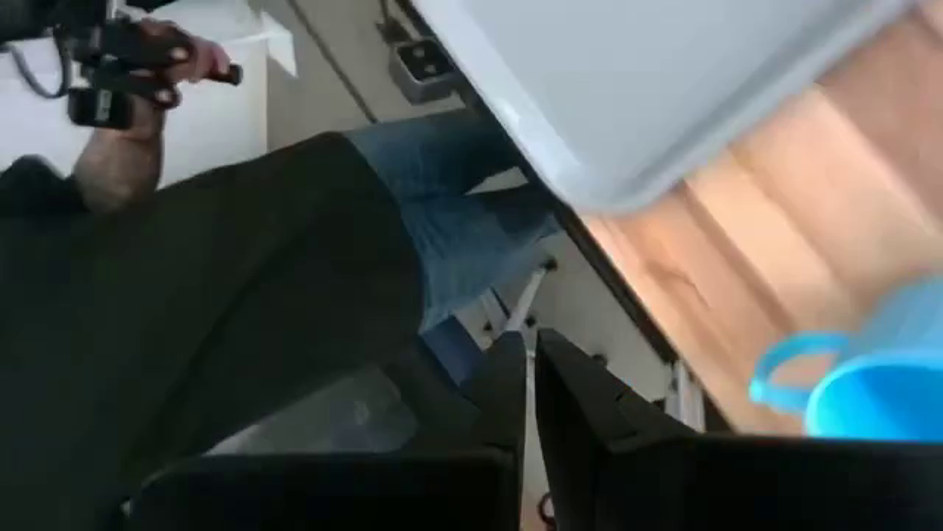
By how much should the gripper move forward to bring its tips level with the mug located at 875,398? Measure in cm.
about 11.9 centimetres
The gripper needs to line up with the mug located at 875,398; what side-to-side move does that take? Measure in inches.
right: 8.0 inches
